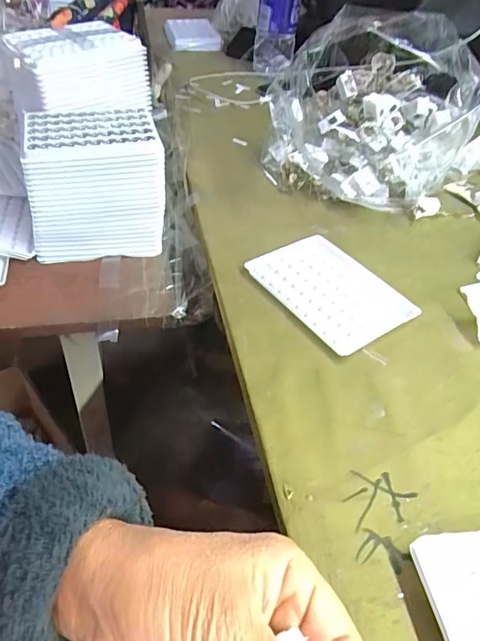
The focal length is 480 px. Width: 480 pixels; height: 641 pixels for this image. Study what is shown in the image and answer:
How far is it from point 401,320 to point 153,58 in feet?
2.17

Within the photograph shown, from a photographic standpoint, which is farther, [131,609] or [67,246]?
[67,246]

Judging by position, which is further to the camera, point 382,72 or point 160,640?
point 382,72

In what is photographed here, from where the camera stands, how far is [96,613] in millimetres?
186

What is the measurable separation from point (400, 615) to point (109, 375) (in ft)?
3.19

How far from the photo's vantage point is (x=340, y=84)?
540 millimetres

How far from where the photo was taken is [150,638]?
17.1 centimetres

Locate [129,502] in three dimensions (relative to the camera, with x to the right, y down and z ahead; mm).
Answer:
(-52, 85, 226)

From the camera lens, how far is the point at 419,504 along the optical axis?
30.3 cm

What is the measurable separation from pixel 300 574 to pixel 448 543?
114 mm

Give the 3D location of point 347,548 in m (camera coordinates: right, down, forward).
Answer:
(0.061, 0.131, 0.280)

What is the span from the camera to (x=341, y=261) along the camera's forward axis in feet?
1.52

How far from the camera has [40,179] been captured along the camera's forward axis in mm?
439

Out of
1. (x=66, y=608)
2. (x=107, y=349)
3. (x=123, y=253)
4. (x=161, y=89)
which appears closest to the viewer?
(x=66, y=608)

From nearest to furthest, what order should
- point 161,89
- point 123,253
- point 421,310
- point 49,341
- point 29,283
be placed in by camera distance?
point 421,310
point 29,283
point 123,253
point 161,89
point 49,341

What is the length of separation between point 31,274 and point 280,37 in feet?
1.78

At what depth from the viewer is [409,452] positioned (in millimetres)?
327

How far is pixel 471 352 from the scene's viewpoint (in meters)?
0.40

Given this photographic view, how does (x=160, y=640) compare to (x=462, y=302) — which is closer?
(x=160, y=640)

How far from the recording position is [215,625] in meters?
0.17

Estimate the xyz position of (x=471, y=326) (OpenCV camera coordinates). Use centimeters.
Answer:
(19.4, 0.5, 41.3)

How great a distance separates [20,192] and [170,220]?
0.17 meters

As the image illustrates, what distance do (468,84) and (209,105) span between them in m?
0.36
